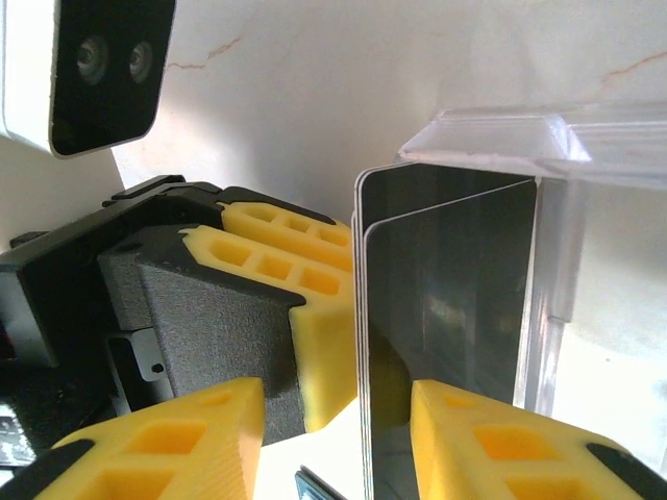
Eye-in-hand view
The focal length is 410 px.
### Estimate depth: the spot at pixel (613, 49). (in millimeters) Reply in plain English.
The spot at pixel (613, 49) lies at roughly 86 millimeters from the camera.

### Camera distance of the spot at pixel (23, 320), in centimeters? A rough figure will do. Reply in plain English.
Looking through the camera, the spot at pixel (23, 320) is about 8 centimeters away.

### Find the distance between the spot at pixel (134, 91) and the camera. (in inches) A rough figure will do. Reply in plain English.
The depth of the spot at pixel (134, 91) is 4 inches.

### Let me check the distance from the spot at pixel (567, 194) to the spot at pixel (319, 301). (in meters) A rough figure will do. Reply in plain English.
The vector from the spot at pixel (567, 194) to the spot at pixel (319, 301) has a length of 0.07 meters.

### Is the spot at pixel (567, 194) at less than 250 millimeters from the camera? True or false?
true

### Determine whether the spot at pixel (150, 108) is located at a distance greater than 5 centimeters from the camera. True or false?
true

